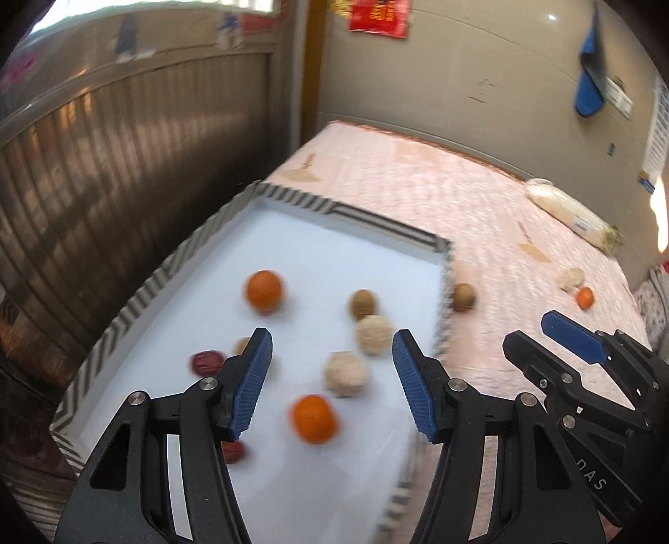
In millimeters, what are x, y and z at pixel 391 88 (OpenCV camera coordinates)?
(176, -536, 593)

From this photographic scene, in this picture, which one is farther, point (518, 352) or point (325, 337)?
point (325, 337)

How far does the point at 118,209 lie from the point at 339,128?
499 mm

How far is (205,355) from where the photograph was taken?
0.506 feet

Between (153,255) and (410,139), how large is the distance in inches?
23.46

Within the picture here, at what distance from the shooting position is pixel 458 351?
19.6cm

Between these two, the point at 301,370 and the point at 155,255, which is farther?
the point at 155,255

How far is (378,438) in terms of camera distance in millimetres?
146

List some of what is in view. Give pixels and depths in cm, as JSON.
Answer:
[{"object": "dark red date", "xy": [206, 362], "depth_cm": 15.2}]

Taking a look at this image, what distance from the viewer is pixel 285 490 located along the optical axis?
0.382 feet

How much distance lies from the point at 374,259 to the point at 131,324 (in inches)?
9.07

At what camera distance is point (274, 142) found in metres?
0.608

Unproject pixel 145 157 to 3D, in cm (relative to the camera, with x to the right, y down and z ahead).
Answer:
(-25.1, -15.7, 25.5)

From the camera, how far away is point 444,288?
20.3 centimetres

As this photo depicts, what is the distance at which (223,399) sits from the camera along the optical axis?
0.227ft

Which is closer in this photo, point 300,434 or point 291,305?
point 300,434

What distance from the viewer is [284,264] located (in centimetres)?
24.0

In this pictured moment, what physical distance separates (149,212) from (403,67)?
71.9 cm
